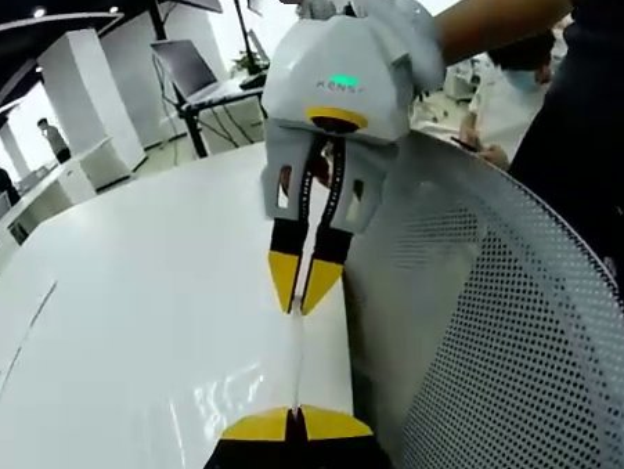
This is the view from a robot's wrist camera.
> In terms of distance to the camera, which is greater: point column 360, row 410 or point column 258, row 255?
point column 258, row 255
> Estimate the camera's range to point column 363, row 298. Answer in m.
0.295 m
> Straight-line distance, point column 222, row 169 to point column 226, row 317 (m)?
0.455 m
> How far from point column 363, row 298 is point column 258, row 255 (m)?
0.153 m
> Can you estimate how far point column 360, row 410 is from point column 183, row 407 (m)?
0.164 m
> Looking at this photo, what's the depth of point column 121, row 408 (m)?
0.218 m
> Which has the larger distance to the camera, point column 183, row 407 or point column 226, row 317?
point column 226, row 317
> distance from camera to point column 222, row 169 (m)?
0.665 m
